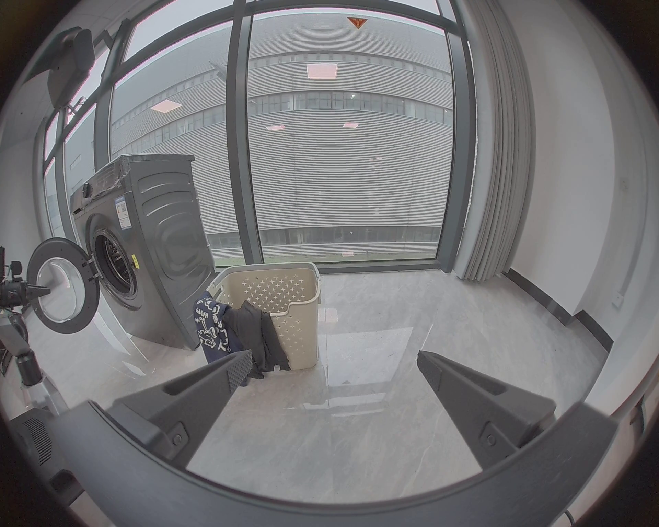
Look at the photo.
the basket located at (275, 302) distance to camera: 75.0 cm.
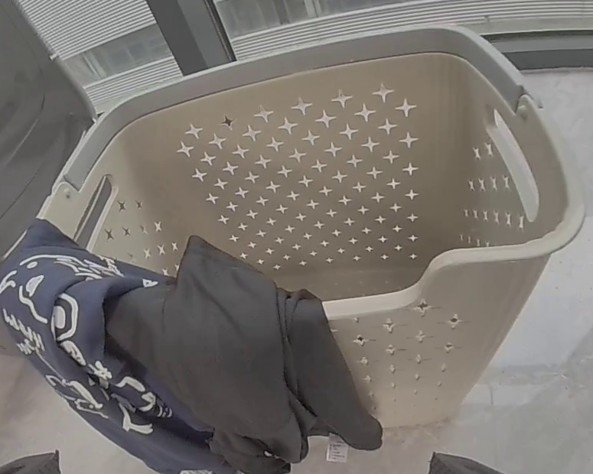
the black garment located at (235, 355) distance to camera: 21.6 cm.
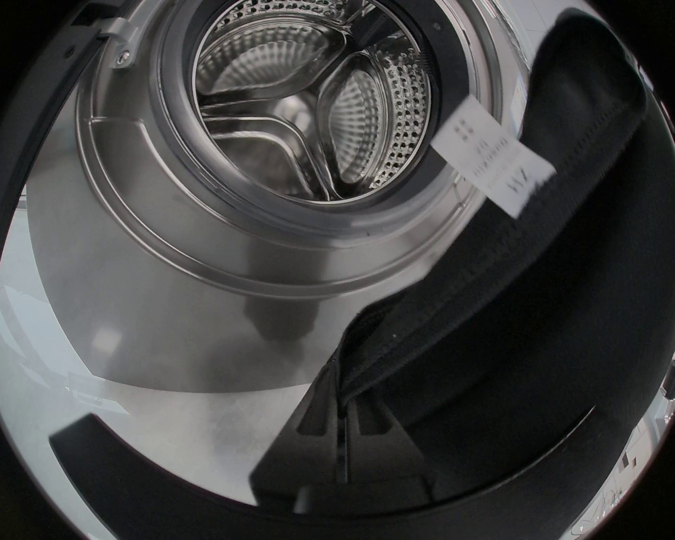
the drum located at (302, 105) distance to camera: 29.5 cm.
